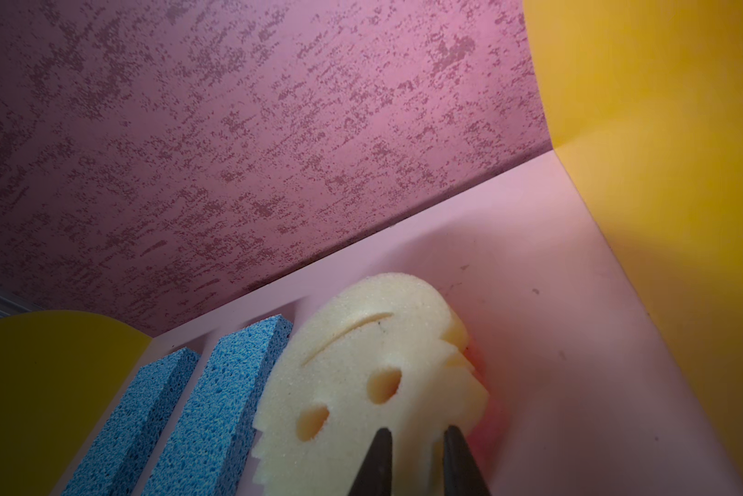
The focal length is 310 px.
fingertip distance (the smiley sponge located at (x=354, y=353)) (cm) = 4.8
